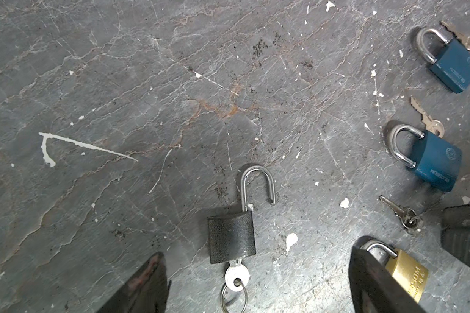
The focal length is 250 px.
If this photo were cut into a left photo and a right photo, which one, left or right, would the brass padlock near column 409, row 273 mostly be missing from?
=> Left.
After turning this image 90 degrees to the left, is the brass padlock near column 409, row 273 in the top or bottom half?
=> Top.
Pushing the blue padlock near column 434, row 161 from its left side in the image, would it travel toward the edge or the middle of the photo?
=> The edge.
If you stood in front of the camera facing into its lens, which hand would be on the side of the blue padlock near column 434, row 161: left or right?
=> Left.
